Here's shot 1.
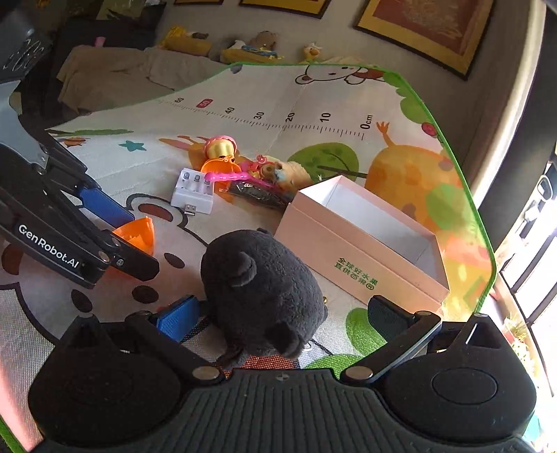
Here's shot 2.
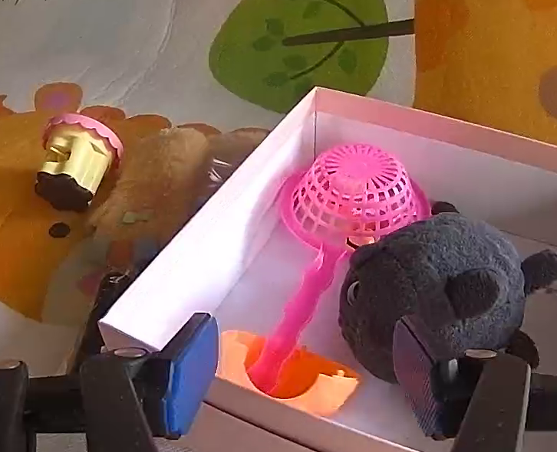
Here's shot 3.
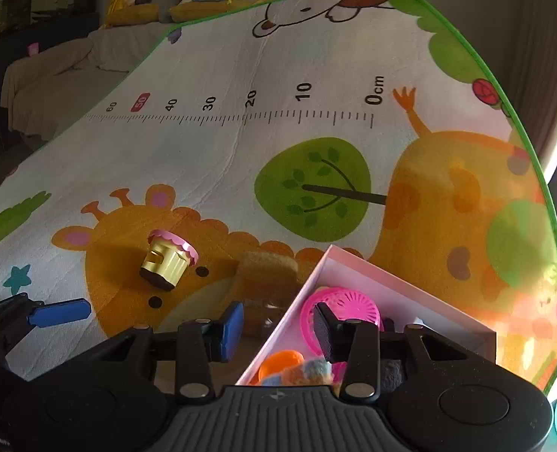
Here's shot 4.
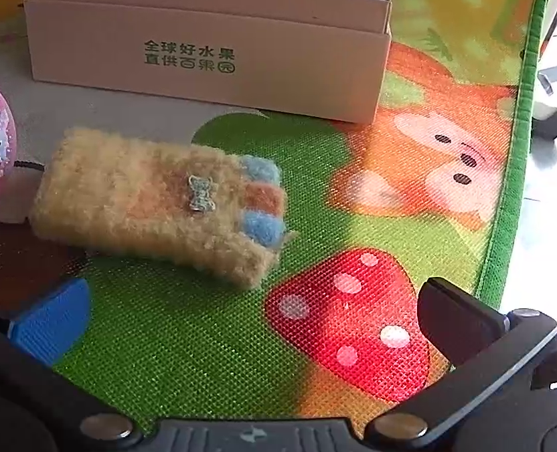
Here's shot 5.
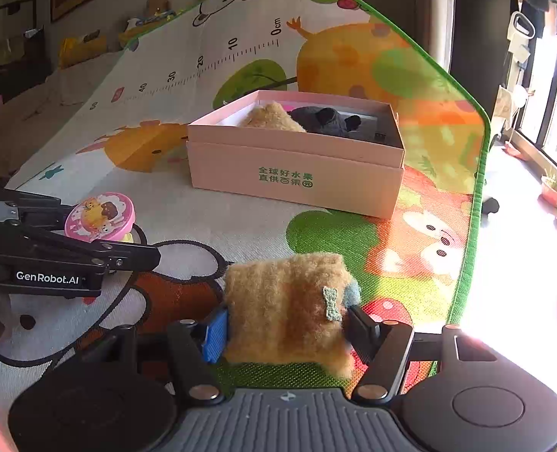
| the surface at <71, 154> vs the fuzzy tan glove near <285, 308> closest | fuzzy tan glove near <285, 308> |
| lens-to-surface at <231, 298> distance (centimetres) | 13 |
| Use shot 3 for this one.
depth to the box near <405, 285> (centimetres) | 23 |
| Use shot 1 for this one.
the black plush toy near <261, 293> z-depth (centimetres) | 12 |
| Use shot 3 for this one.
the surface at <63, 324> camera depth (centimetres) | 20 |
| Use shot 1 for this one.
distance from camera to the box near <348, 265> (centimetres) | 26 |
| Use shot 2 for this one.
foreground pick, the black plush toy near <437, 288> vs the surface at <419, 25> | black plush toy near <437, 288> |
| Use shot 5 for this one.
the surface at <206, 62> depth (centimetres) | 57 |
